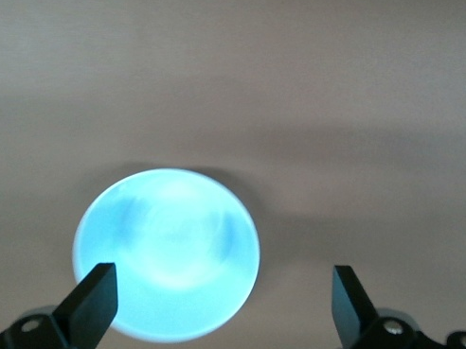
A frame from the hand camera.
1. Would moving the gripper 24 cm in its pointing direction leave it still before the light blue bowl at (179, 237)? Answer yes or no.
No.
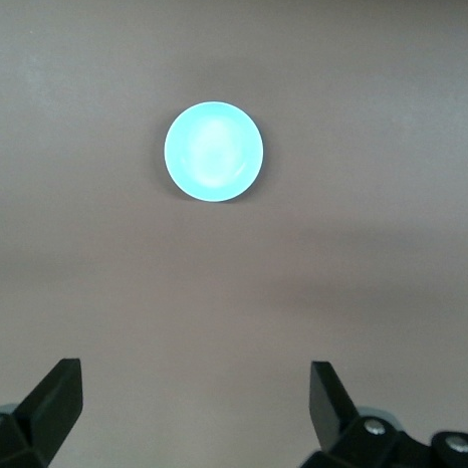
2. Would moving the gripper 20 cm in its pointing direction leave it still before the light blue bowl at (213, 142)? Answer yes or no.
Yes.
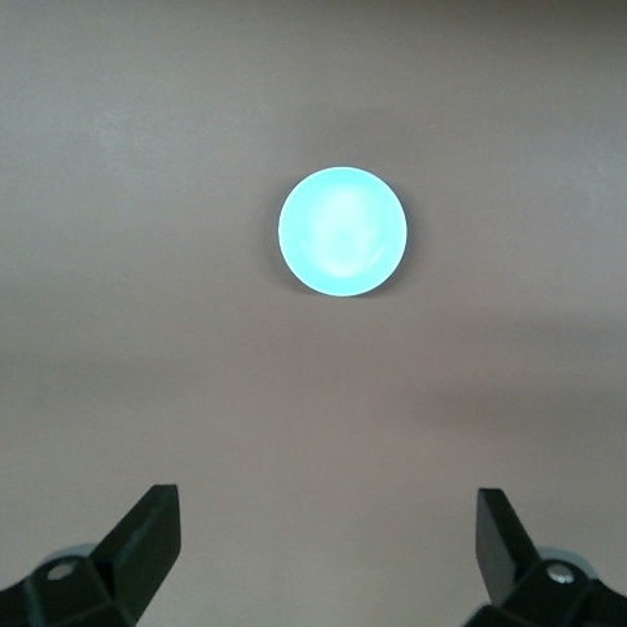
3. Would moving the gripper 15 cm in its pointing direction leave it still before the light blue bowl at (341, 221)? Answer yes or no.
Yes.
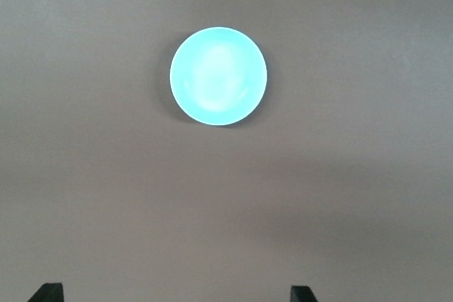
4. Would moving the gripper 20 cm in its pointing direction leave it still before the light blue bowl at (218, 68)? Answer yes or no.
Yes.
